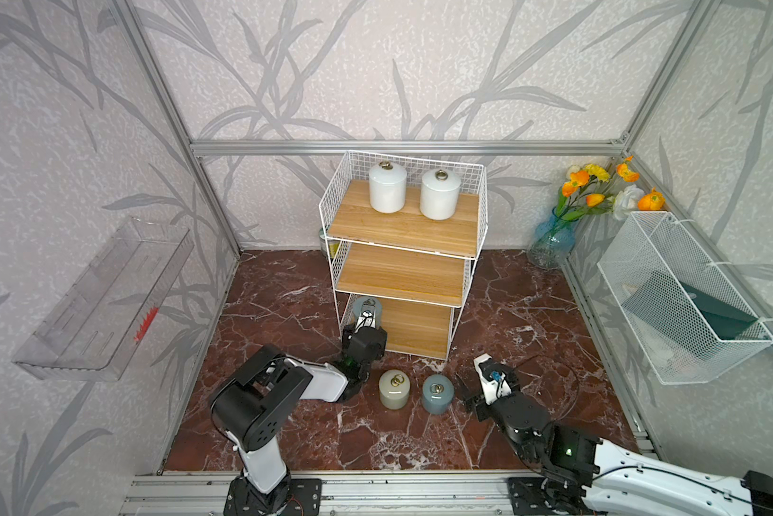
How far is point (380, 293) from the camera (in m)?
0.802
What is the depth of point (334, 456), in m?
0.809
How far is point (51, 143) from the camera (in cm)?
59.1
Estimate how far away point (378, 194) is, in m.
0.698
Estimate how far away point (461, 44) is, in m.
0.798
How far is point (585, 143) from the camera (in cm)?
96.9
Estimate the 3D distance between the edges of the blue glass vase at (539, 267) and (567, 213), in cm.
19.9
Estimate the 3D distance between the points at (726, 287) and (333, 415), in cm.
86.9
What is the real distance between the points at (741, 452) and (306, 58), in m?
1.224
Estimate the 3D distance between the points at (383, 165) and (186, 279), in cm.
67.5
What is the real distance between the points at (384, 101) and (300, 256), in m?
0.579
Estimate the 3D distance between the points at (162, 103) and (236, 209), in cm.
35.4
